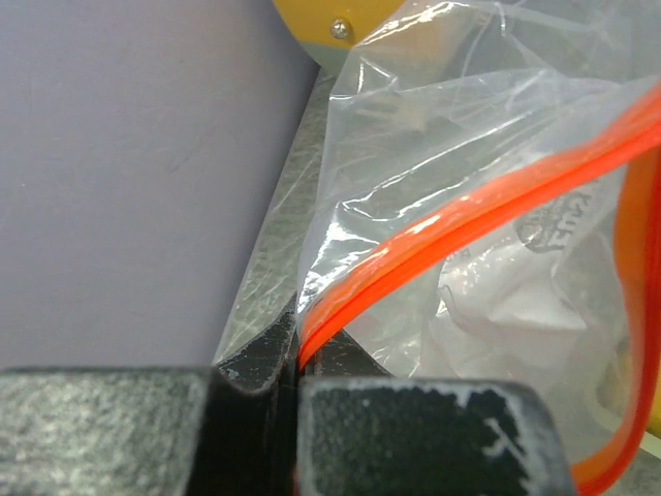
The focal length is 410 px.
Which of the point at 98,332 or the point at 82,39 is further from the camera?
the point at 98,332

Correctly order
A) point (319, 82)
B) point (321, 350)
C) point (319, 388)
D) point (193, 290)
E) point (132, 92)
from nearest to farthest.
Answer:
point (319, 388) → point (321, 350) → point (132, 92) → point (193, 290) → point (319, 82)

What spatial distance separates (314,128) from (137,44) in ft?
0.846

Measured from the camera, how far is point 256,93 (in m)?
0.560

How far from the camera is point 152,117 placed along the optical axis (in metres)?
0.427

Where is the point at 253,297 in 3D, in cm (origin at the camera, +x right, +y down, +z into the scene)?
(-9.9, 6.0, 52.6)

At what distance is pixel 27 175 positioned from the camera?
33.4 centimetres

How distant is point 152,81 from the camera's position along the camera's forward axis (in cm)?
42.1

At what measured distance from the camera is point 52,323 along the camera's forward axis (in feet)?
1.200

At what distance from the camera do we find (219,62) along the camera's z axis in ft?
1.627

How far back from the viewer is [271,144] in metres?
0.603

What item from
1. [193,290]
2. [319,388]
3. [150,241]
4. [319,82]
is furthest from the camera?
[319,82]

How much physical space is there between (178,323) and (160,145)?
21.2cm

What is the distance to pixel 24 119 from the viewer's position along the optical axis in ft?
1.073

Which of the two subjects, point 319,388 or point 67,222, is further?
point 67,222

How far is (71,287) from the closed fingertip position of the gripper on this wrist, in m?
0.334

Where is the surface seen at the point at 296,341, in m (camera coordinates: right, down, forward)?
(-0.008, 0.022, 0.097)

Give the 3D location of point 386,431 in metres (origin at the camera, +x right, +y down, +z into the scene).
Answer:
(0.004, 0.014, 0.031)

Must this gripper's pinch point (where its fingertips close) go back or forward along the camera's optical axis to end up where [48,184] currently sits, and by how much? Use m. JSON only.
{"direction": "forward", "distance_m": 0.199}

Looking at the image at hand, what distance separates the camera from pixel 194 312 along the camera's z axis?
515 millimetres

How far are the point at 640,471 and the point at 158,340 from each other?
0.474m

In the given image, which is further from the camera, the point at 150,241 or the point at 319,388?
the point at 150,241

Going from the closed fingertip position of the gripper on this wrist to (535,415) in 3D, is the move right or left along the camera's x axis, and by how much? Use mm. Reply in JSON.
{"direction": "right", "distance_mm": 16}

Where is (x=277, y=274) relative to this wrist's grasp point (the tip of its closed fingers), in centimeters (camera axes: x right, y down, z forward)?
(-6.9, 1.2, 37.4)

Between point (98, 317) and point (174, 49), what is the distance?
0.972 feet

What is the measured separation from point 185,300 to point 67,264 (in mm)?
151

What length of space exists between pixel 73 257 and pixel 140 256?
71 millimetres
